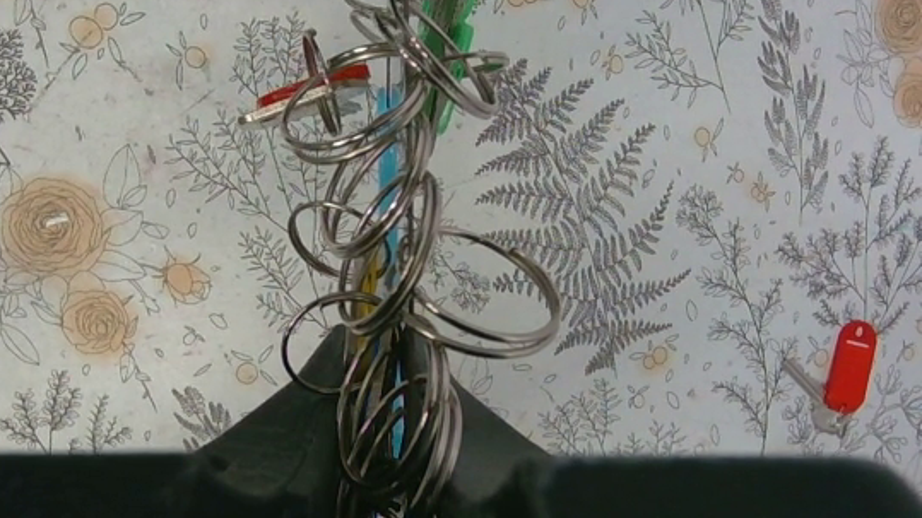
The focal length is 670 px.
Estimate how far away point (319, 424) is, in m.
0.090
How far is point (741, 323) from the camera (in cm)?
33.1
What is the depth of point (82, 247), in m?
0.268
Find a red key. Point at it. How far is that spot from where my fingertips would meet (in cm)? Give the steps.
Where the fingertips would meet: at (377, 342), depth ≈ 14.9 cm
Red key: at (856, 349), depth ≈ 34.4 cm
Forward = object depth − fingertip depth = 34.4 − 14.9 = 19.5 cm
Right of the fingertips ≈ 24.7 cm
Down from the fingertips ≈ 2.8 cm
Total distance = √(forward² + right² + down²) = √(19.5² + 24.7² + 2.8²) = 31.6 cm
